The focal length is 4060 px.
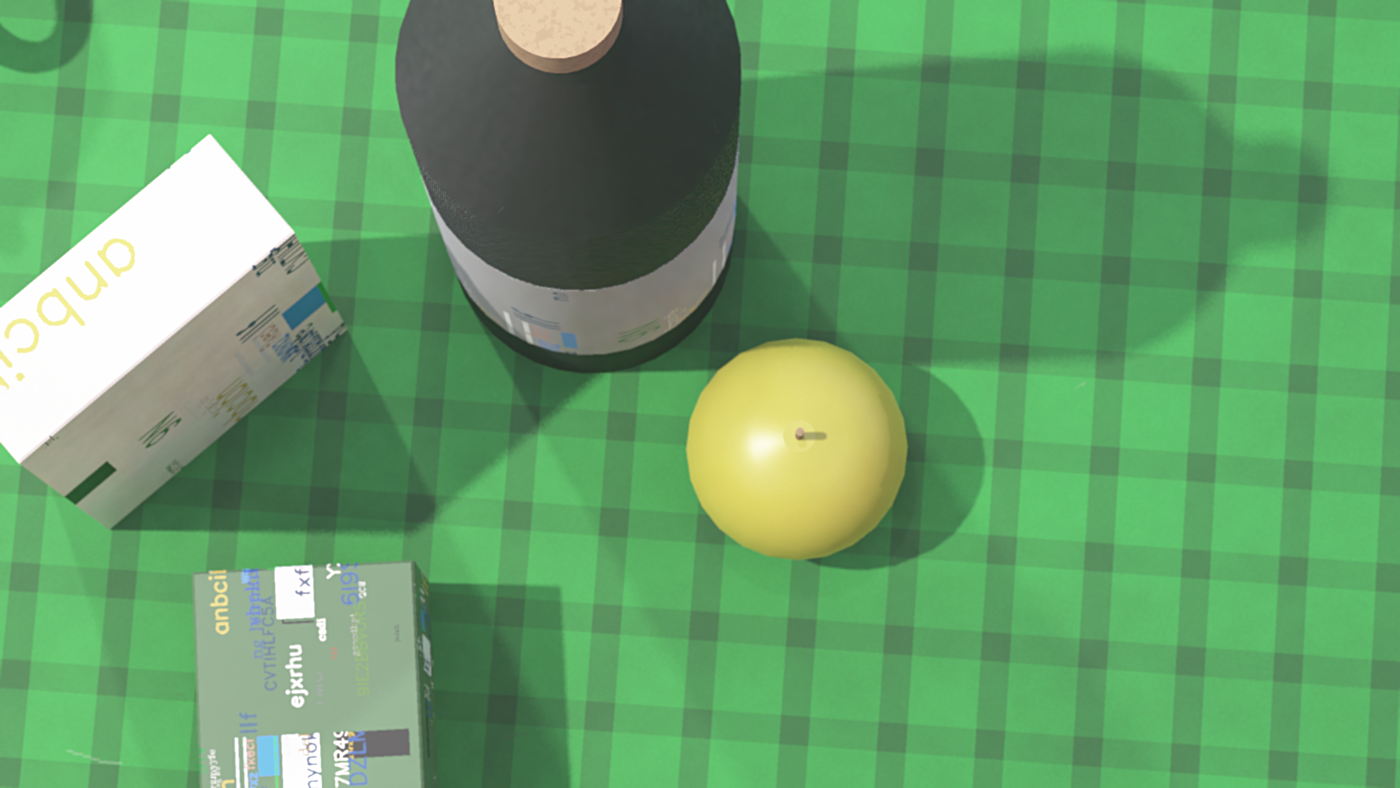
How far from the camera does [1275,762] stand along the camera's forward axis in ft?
4.057

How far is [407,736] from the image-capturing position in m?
1.168

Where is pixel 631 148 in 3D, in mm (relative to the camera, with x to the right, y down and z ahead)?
(-17, -60, 1001)

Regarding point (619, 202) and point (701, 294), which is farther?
point (701, 294)

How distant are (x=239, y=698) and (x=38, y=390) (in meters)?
0.131

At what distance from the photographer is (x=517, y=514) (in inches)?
49.10

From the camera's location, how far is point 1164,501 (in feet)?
4.094

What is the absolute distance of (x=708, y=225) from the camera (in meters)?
1.104

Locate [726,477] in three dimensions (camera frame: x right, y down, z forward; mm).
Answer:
(8, 25, 1196)

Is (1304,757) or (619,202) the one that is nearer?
(619,202)

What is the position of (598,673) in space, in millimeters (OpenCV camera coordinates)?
(-31, 85, 1240)

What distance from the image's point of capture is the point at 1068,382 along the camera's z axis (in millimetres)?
1253

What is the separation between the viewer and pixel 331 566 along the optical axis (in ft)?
3.854

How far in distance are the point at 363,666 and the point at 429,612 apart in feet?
0.225

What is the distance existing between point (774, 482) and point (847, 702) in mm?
87

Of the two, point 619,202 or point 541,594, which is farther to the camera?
point 541,594

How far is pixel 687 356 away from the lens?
1.254 meters

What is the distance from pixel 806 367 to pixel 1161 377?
12.4cm

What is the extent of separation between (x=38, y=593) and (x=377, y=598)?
13.0 centimetres

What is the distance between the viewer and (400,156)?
49.72 inches

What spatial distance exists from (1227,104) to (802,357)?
6.62 inches
